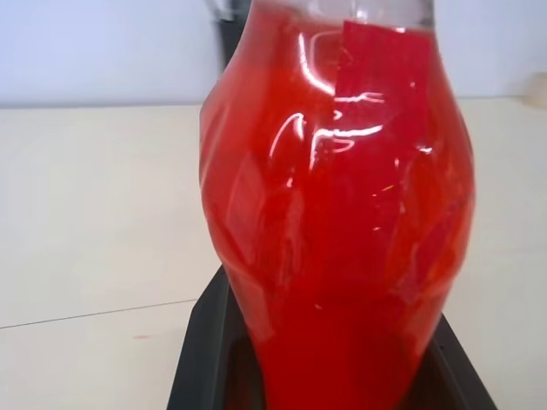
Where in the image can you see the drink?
[342, 258]

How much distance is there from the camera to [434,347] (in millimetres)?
65

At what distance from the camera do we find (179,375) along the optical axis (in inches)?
2.23

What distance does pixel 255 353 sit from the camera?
0.063 metres

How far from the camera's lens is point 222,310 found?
2.59 inches

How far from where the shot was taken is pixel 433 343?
0.065 meters

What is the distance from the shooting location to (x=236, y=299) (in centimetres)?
6.8

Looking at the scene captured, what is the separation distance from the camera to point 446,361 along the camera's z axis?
6.3cm
